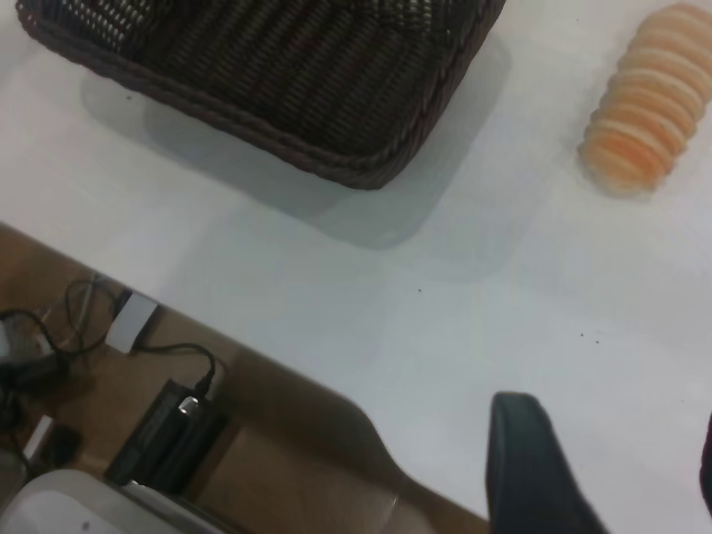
| distance from camera to point column 129, row 136 | 53.0cm. |
| camera depth of point column 32, row 157 | 53.4cm. |
| farther of point column 70, row 184 and point column 533, row 378 | Point column 70, row 184. |
| point column 227, row 361 distance from lens | 137.9cm. |
| range point column 33, row 418 to point column 106, row 477 | 24.7cm. |
| point column 32, row 157 → point column 533, row 378 length | 41.0cm. |
| Euclidean point column 70, row 184–point column 227, row 361 | 89.5cm. |
